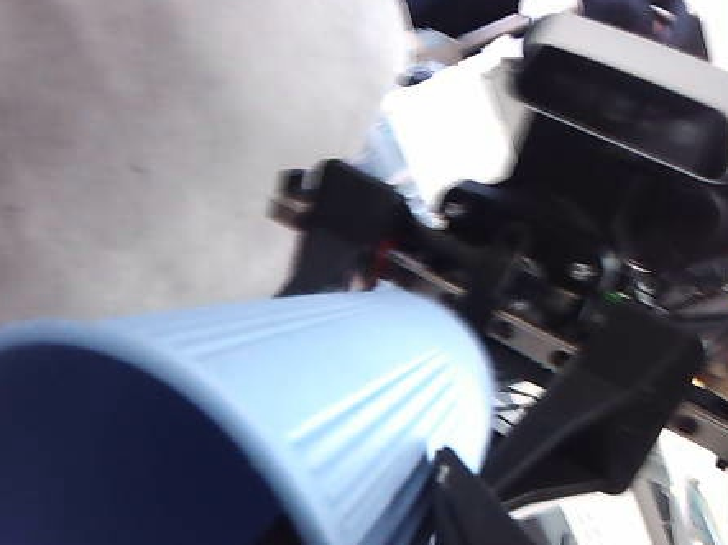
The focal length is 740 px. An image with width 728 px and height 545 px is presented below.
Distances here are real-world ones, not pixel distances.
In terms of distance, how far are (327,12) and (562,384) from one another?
19.72 inches

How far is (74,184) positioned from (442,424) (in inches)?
10.00

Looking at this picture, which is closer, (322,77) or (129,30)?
(129,30)

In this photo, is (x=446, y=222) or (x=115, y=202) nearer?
(x=446, y=222)

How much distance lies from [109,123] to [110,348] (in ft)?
0.975

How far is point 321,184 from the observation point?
0.240 metres

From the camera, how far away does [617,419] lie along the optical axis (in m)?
0.200

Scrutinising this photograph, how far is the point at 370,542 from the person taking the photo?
8.7cm

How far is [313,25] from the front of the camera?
59.2 cm

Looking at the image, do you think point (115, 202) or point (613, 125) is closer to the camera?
point (613, 125)

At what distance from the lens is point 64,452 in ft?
0.420

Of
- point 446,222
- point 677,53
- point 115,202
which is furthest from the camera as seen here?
point 115,202

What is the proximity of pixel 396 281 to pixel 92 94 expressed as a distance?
0.637ft

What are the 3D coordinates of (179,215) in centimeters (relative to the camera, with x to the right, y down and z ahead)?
(-9.5, -2.9, 39.2)

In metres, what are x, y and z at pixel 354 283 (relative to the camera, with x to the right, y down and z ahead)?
(-0.003, 0.003, 0.235)

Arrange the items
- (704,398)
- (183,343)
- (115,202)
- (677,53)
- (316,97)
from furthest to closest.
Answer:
(316,97)
(115,202)
(704,398)
(677,53)
(183,343)

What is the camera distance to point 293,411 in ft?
0.287

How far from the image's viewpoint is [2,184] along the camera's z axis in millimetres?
297

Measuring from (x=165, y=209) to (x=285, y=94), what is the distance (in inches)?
6.99

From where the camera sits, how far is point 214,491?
159 mm

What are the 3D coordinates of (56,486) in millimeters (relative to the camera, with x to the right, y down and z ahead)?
(-52, 36, 128)

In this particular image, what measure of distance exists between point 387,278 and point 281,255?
9.36 inches

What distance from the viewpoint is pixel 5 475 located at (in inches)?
4.72
